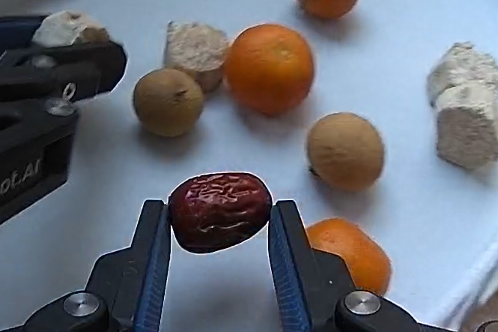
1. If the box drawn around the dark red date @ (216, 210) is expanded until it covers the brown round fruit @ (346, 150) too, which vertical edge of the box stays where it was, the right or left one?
Left
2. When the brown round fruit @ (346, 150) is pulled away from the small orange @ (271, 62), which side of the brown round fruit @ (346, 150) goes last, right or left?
Left
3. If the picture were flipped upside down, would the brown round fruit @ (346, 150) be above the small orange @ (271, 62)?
Yes
